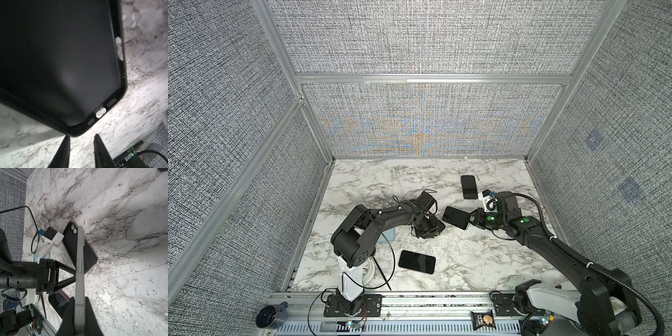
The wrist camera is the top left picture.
what depth is the point at (155, 55) at
Reply in plain English. Answer: It's 11.5 centimeters away.
Tell me how far into the scene the silver-edged phone at (61, 64) sits, measured from the camera. Reply in plain English. Answer: 5.9 centimeters from the camera.
Next: the point at (61, 92) or the point at (155, 35), which is closer to the camera? Reply in plain English. Answer: The point at (61, 92) is nearer the lens.
Depth of the black phone case at (45, 65) from the viewer? Reply in plain English. Answer: 5.4 centimeters or so.
Straight-line distance, the point at (109, 68) to the silver-edged phone at (61, 64)? Reply in plain English. Answer: I get 4.5 centimeters.
Compare the depth of the point at (89, 112) and the point at (20, 114); which is closer to the camera? Reply in plain English. Answer: It's the point at (20, 114).
For this image, determine the depth of the point at (103, 71). Reply in plain English. Answer: It's 8.3 centimeters away.
Camera-to-point at (109, 68) range? Reply in plain English. Answer: About 8.4 centimeters from the camera.
